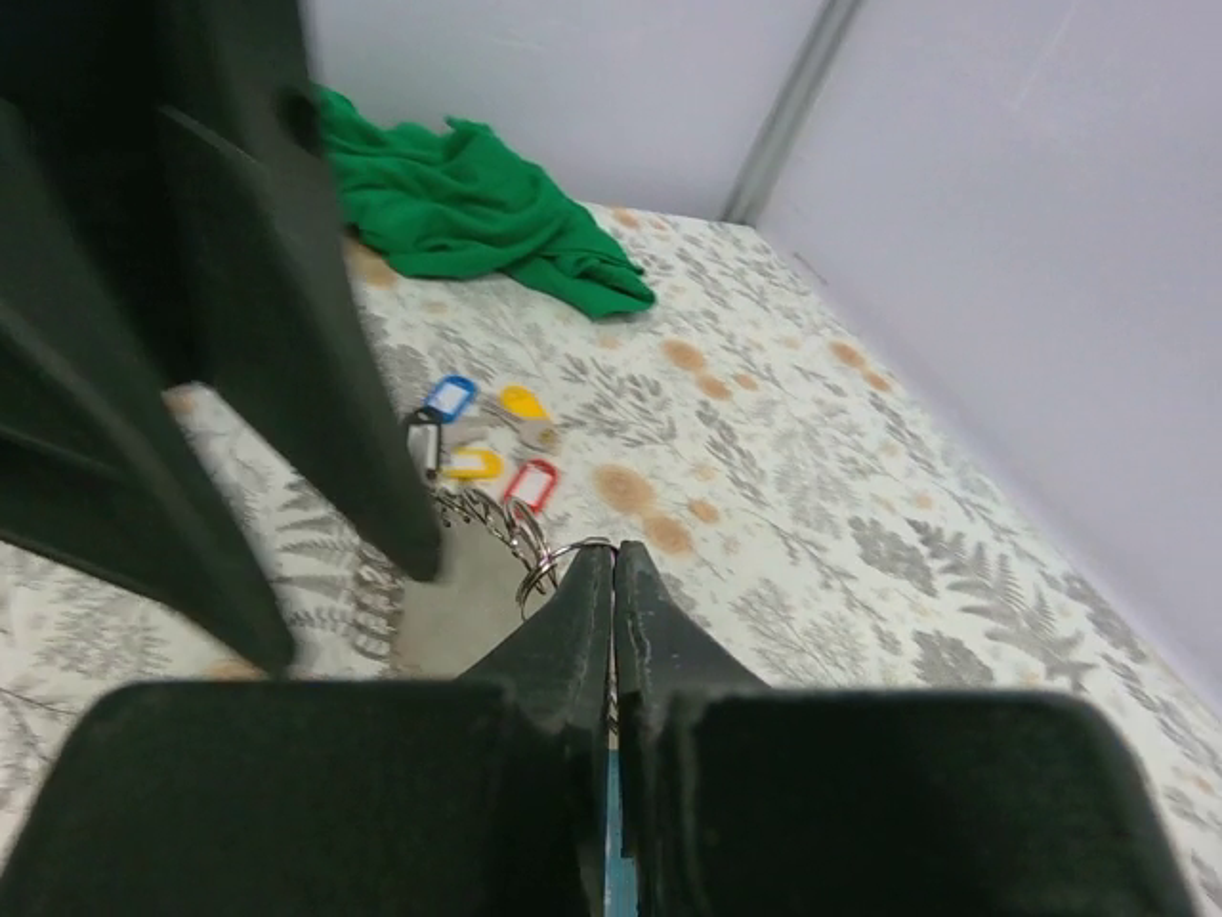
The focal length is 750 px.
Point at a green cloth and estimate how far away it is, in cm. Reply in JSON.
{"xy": [451, 205], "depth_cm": 55.1}
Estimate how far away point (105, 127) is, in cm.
12.1
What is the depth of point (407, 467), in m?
0.13
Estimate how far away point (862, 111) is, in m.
0.75
